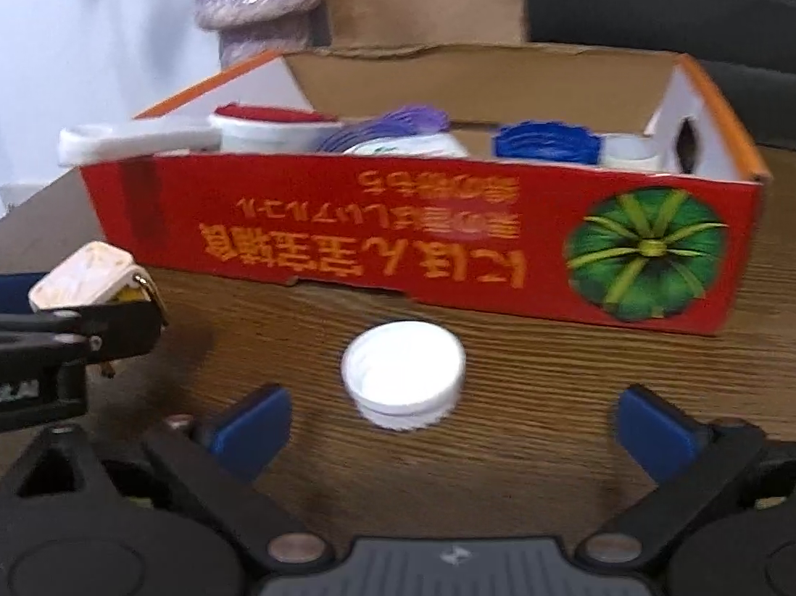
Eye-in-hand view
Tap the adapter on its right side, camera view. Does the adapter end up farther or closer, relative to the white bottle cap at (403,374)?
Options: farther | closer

farther

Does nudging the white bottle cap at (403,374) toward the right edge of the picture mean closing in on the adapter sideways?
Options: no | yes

no

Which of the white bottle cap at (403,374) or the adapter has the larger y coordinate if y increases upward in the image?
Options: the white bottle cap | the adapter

the adapter

